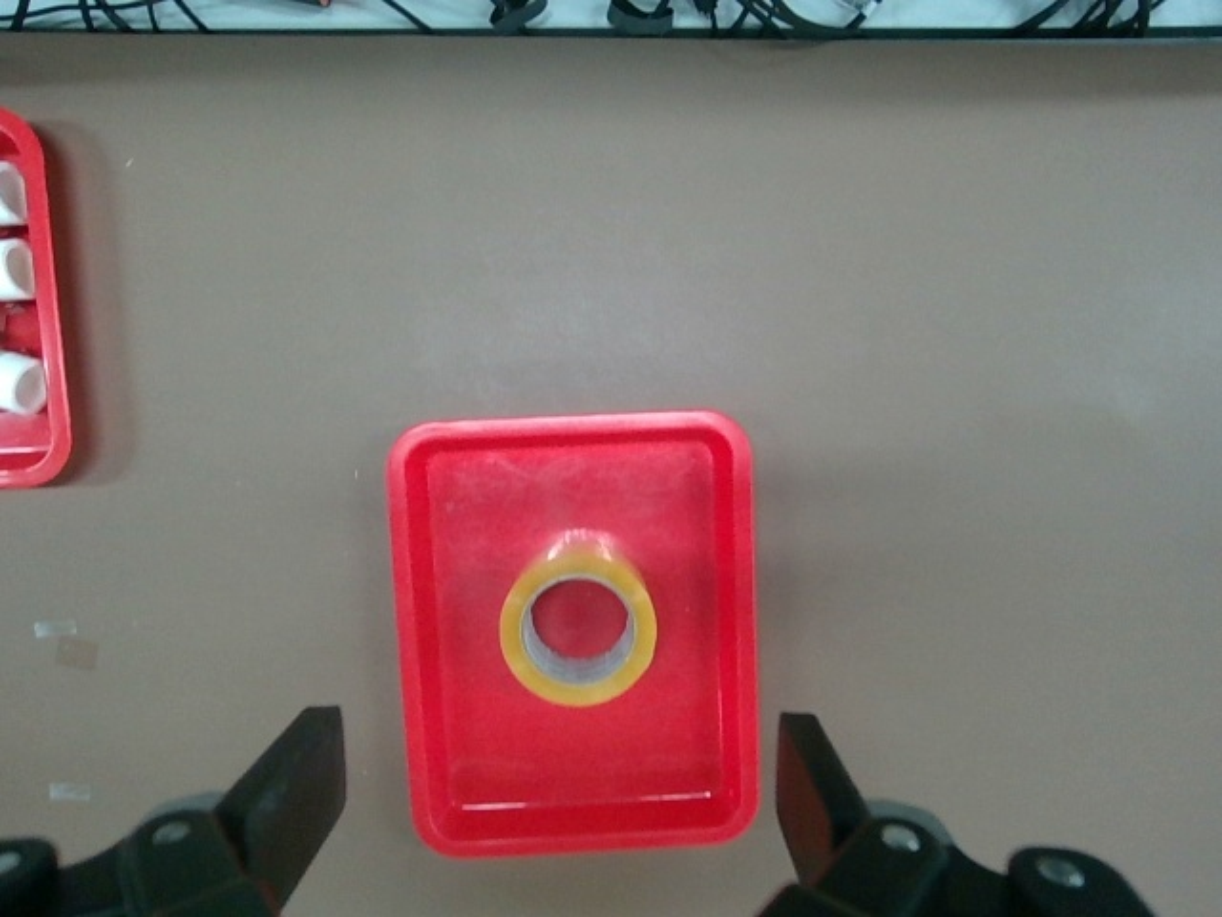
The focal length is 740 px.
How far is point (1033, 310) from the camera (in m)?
0.567
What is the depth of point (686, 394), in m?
0.565
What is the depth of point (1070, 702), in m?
0.594
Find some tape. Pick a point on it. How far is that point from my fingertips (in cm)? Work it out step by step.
Where the fingertips would meet: at (567, 730), depth ≈ 16.4 cm
Tape: at (562, 679), depth ≈ 53.3 cm
Ahead = object depth − fingertip depth = 53.3 − 16.4 = 36.9 cm
Right of the fingertips ≈ -2.8 cm
Down from the fingertips ≈ 9.7 cm
Distance = √(ahead² + right² + down²) = √(36.9² + (-2.8)² + 9.7²) = 38.3 cm
